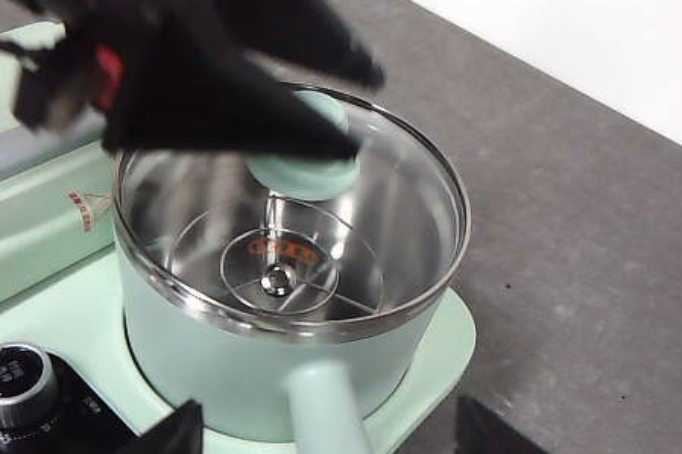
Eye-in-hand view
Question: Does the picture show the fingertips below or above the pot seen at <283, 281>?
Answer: Below.

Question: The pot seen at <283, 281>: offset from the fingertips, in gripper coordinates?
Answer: 0.022 m left, 0.059 m down and 0.202 m forward.

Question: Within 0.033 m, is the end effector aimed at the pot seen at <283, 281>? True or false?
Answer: False.

